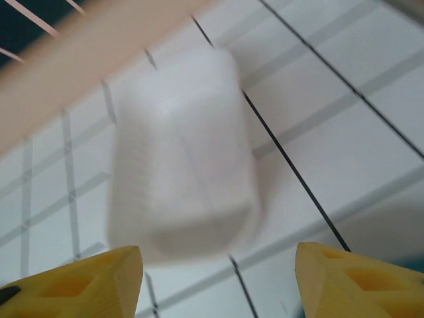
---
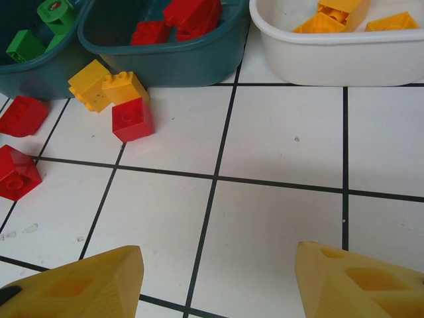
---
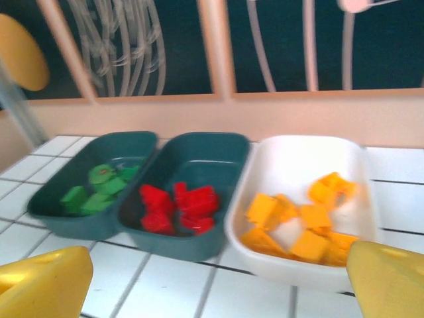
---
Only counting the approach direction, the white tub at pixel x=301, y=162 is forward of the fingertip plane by 0.337 meters.
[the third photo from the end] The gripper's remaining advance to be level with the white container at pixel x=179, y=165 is 0.232 meters.
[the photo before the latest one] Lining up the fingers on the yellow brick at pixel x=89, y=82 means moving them 0.127 meters to the left and 0.026 meters up.
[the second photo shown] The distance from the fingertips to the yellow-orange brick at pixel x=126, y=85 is 0.200 meters.
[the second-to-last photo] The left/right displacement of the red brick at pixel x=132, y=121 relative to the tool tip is 0.075 meters to the left.
